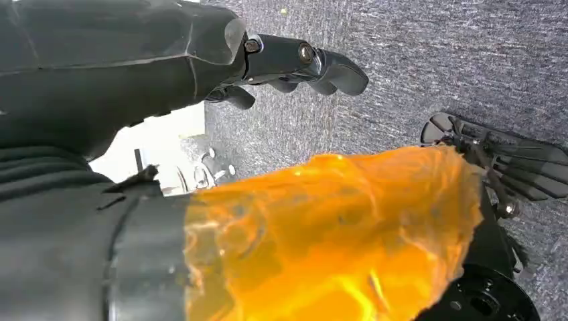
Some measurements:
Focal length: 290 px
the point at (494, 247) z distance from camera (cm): 27.9
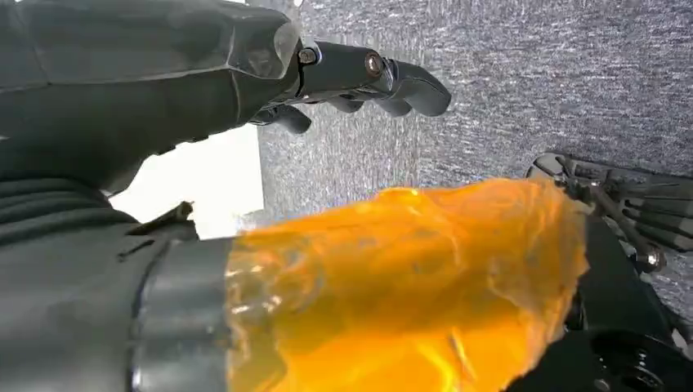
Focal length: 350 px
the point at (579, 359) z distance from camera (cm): 19.8
